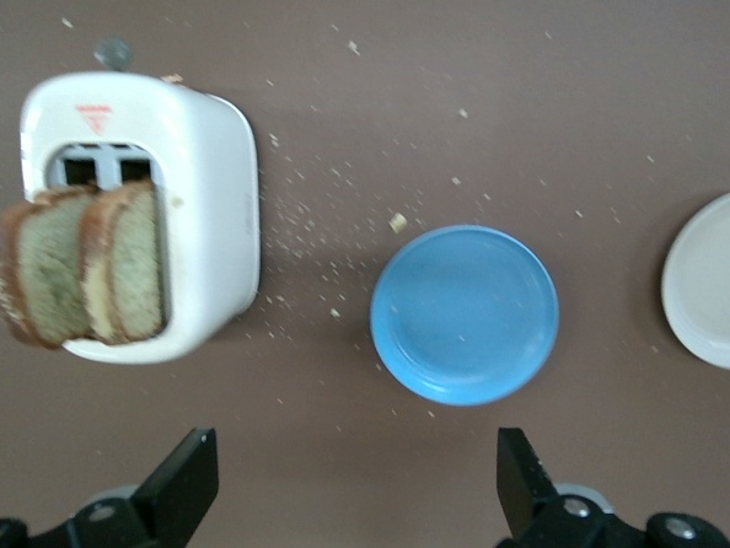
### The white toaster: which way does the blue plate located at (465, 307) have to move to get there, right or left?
left

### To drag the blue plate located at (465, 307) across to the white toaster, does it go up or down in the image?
up

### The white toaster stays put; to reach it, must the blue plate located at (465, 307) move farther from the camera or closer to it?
closer

